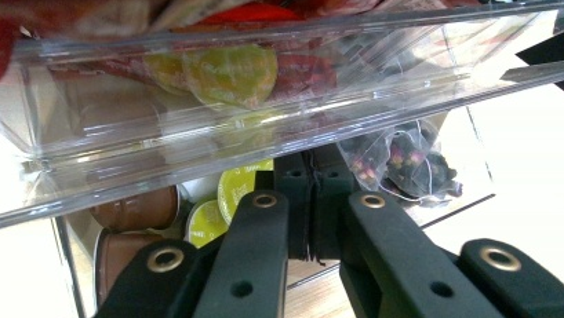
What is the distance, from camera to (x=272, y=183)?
3.64 inches

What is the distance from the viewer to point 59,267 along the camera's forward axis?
8.14 inches

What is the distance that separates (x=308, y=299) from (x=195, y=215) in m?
0.118

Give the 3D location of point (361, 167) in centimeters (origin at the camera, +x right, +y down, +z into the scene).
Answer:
(5.5, 0.6, 20.7)

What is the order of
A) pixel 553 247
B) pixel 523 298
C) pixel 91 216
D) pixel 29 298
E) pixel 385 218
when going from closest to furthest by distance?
pixel 523 298 < pixel 385 218 < pixel 91 216 < pixel 29 298 < pixel 553 247

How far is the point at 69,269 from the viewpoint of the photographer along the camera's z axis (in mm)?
123

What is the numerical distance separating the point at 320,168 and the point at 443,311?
5.0 centimetres

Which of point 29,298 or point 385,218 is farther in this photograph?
point 29,298

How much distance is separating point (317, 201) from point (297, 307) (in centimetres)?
16.7

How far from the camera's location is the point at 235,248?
0.197 feet

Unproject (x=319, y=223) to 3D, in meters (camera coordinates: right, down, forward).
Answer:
(0.010, 0.018, 0.082)

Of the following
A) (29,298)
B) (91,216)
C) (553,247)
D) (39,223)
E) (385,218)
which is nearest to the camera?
(385,218)

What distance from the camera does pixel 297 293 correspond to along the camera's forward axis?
223 mm

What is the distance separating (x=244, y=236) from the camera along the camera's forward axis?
0.210 feet

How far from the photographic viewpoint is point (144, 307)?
0.155ft

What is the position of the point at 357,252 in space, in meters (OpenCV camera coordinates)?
(0.018, 0.023, 0.072)

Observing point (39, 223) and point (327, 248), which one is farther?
point (39, 223)

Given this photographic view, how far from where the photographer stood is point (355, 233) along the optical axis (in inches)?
2.74

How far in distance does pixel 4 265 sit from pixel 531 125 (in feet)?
1.849

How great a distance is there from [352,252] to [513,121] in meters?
0.433

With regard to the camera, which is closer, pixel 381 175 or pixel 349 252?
pixel 349 252

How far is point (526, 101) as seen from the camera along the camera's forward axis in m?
0.423

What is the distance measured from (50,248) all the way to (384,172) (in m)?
0.247
